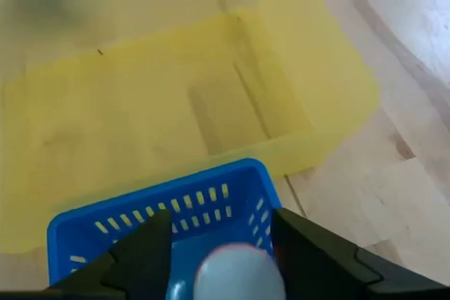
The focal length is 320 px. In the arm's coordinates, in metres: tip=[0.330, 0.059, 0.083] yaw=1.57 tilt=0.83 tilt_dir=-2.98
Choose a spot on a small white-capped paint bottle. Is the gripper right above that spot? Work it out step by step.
Small white-capped paint bottle: at (240, 289)
Spot straight below the gripper: (242, 268)
Error right in the picture ≈ 0.003 m
Error up in the picture ≈ -0.022 m
Picture right, in the arm's axes = (cos(yaw), sin(yaw)) = (cos(1.57), sin(1.57)) = (0.001, 1.000)
Picture up, in the arm's axes = (-sin(yaw), cos(yaw)) = (-1.000, 0.001)
Move = error right × picture right + error up × picture up = 0.003 × (0.001, 1.000) + (-0.022) × (-1.000, 0.001) = (0.022, 0.003) m
New position = tip + move = (0.330, 0.059) + (0.022, 0.003) = (0.352, 0.062) m
Distance to move = √(0.022² + 0.003²) = 0.022 m
Lined up (within 0.02 m)? 0.022 ≥ 0.02, so no
